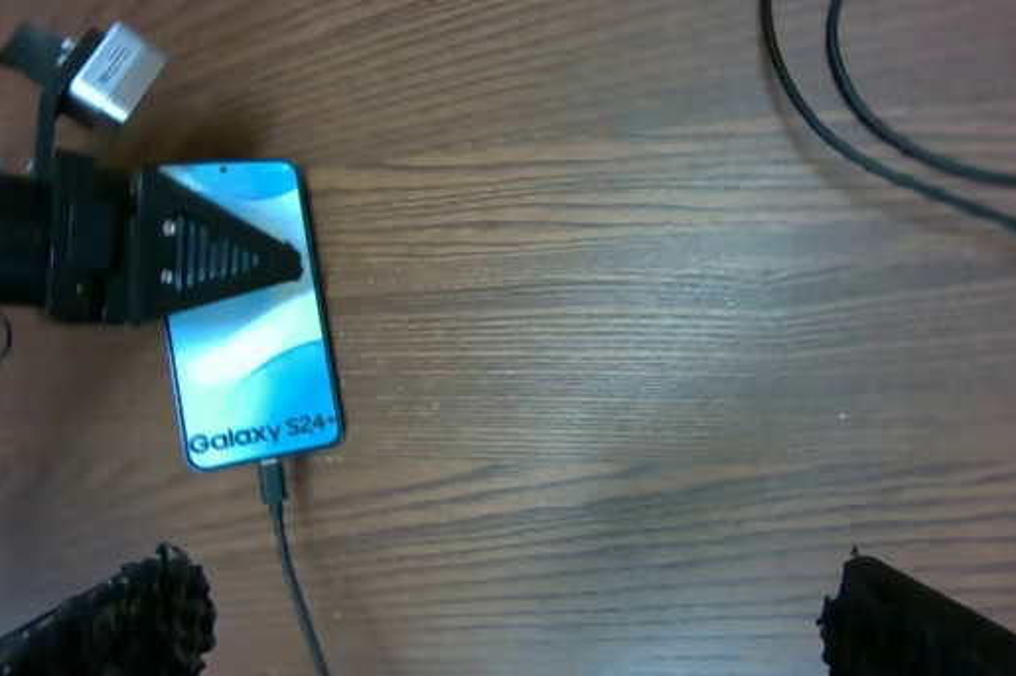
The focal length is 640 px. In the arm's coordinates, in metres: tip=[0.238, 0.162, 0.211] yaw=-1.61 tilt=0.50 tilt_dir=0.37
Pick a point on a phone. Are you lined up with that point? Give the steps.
Phone: pixel (247, 343)
Going straight down, the gripper lands at: (627, 435)
Offset right in the image: about -0.190 m
Offset up in the image: about 0.045 m
Image right, in the arm's axes = (cos(yaw), sin(yaw)) = (cos(-1.61), sin(-1.61)) = (-0.039, -0.999)
Image up, in the arm's axes = (-sin(yaw), cos(yaw)) = (0.999, -0.039)
Move = offset right * image right + offset up * image up = -0.190 * (-0.039, -0.999) + 0.045 * (0.999, -0.039) = (0.052, 0.188) m
New position = tip + move = (0.238, 0.162) + (0.052, 0.188) = (0.290, 0.350) m
Distance to move = sqrt(0.052^2 + 0.188^2) = 0.195 m
Lined up (within 0.02 m)? 0.195 >= 0.02, so no
